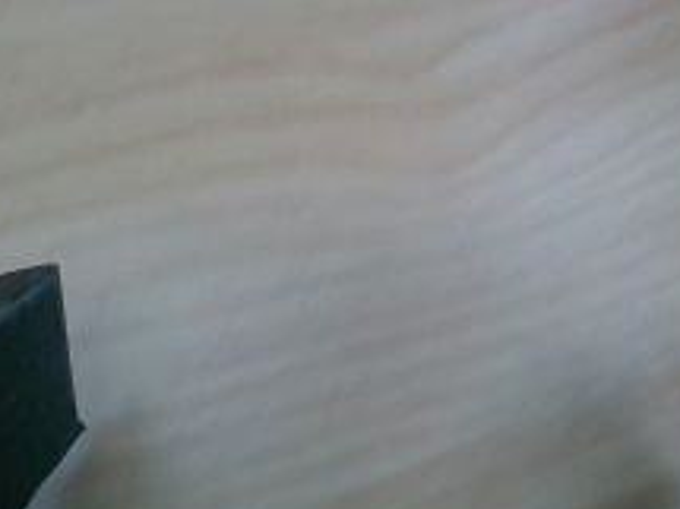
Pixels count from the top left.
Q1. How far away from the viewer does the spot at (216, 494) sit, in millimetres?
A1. 101 millimetres.

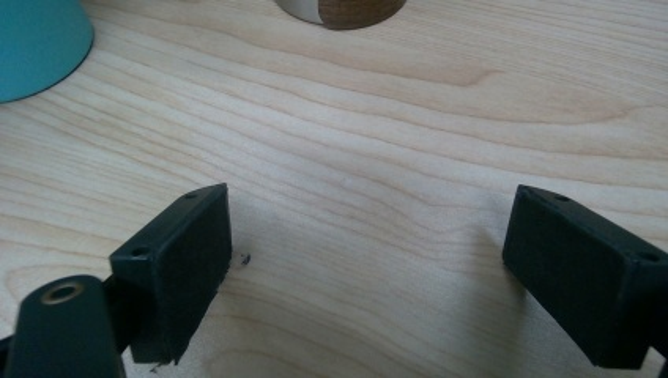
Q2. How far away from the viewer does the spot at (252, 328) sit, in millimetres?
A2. 93 millimetres.

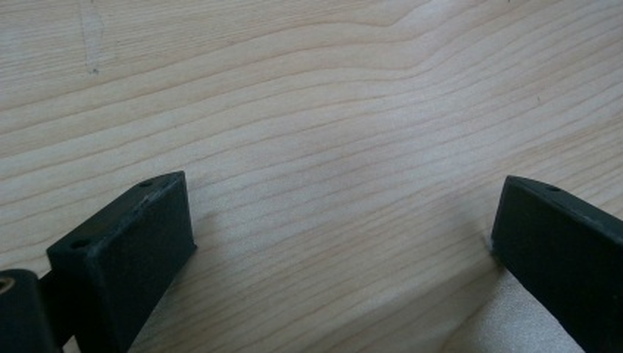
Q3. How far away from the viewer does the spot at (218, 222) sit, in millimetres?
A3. 102 millimetres.

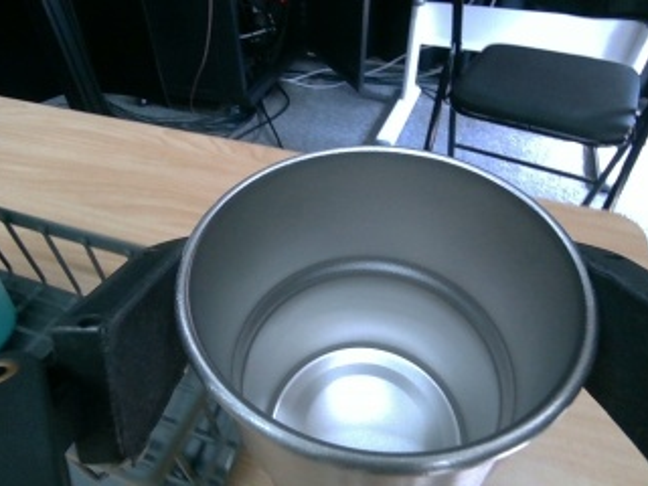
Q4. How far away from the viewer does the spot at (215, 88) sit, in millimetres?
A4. 1686 millimetres.

